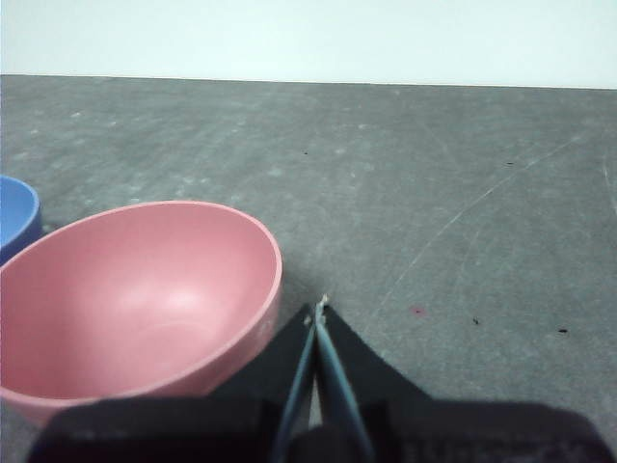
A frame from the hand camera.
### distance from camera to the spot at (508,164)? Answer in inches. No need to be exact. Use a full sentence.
The z-distance from the camera to the spot at (508,164) is 19 inches.

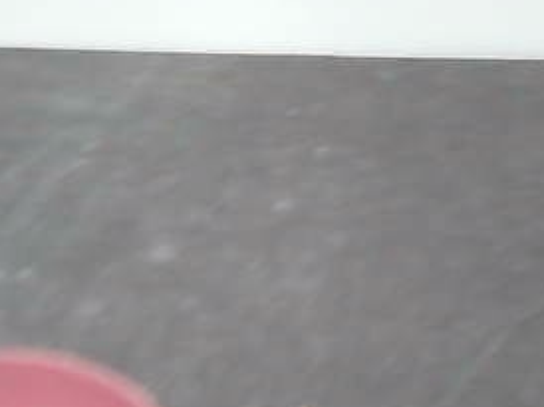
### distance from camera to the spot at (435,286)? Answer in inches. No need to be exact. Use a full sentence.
The z-distance from the camera to the spot at (435,286) is 19 inches.

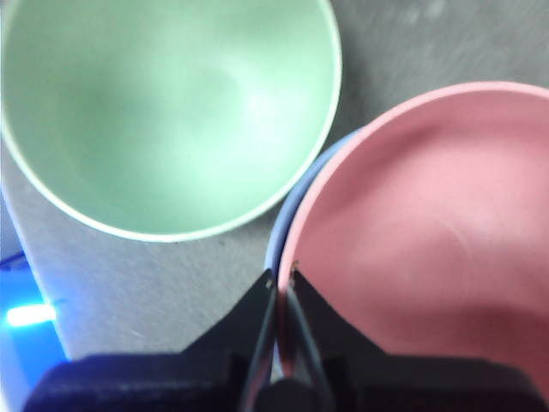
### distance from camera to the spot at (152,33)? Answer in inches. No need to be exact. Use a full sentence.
The z-distance from the camera to the spot at (152,33) is 9 inches.

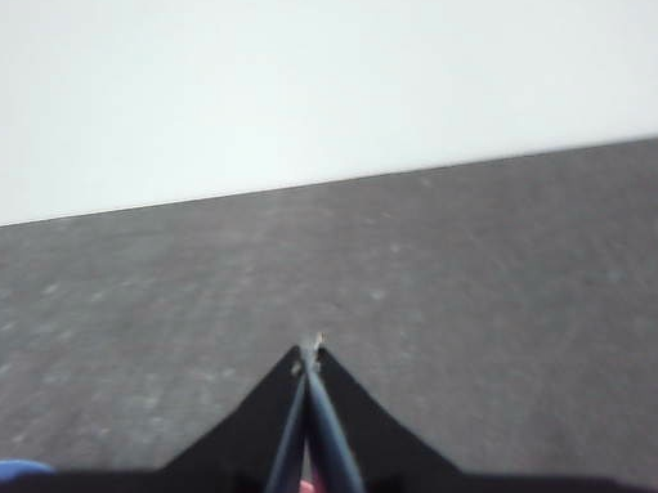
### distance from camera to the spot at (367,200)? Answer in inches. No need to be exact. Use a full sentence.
The z-distance from the camera to the spot at (367,200) is 29 inches.

